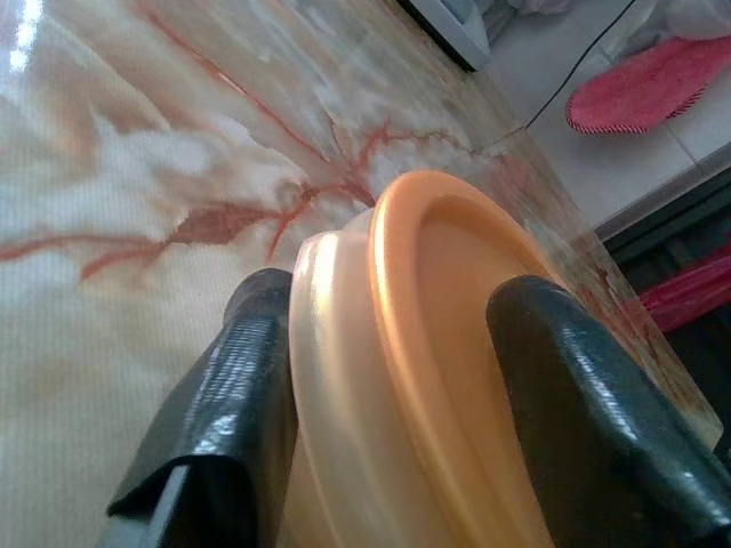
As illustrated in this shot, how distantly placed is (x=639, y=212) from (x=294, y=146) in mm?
790

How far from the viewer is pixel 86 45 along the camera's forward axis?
0.495 feet

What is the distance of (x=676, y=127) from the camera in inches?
29.96

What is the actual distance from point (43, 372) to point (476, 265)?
106 millimetres

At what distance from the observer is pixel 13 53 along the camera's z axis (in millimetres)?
128

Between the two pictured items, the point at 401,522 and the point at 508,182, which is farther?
the point at 508,182

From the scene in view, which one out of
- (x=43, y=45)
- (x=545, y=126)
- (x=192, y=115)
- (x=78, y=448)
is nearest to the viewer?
(x=78, y=448)

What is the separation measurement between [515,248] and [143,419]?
0.118m

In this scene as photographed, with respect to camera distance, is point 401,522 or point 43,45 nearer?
point 401,522

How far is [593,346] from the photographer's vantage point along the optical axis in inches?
2.75

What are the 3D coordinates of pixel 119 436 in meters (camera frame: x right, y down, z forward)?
(-0.051, 0.033, 0.092)

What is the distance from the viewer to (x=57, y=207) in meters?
0.112

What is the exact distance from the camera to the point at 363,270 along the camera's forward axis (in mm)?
83

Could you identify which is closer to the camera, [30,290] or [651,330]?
[30,290]

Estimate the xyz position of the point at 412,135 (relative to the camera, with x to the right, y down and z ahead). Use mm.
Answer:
(30, -102, 339)

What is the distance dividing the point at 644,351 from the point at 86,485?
53.0cm

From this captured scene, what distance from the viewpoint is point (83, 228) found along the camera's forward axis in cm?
11.4

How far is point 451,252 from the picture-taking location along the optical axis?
0.122 meters

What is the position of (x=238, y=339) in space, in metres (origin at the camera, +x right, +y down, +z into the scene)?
(-0.022, 0.011, 0.077)

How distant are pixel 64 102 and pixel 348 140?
148 mm

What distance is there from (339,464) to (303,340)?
0.77 inches

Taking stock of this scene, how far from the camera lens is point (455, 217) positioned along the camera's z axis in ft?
0.425

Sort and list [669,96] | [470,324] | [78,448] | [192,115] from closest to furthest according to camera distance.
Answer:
[78,448] → [470,324] → [192,115] → [669,96]
